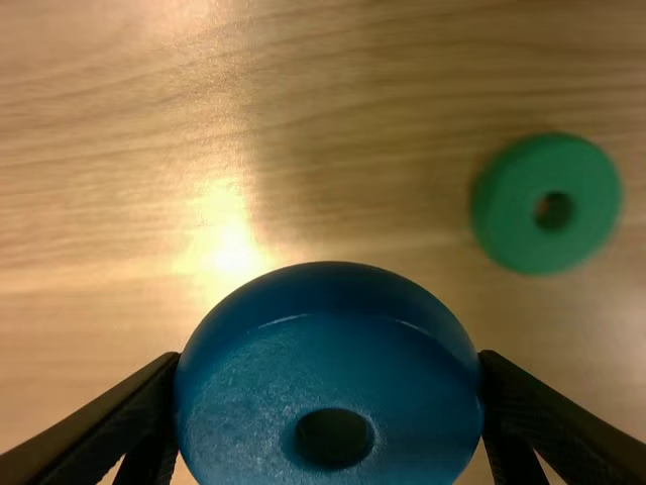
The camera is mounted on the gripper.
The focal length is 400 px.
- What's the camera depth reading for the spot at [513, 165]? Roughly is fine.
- Around 15 cm.
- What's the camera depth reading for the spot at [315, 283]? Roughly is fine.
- Around 7 cm.
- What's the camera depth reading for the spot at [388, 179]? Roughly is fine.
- Around 16 cm.
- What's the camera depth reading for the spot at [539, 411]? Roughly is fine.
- Around 6 cm.
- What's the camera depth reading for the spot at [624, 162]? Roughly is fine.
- Around 16 cm.
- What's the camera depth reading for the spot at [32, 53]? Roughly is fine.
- Around 14 cm.
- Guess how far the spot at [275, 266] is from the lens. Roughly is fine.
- Around 17 cm.
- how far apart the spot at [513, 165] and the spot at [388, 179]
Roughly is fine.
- Around 5 cm.
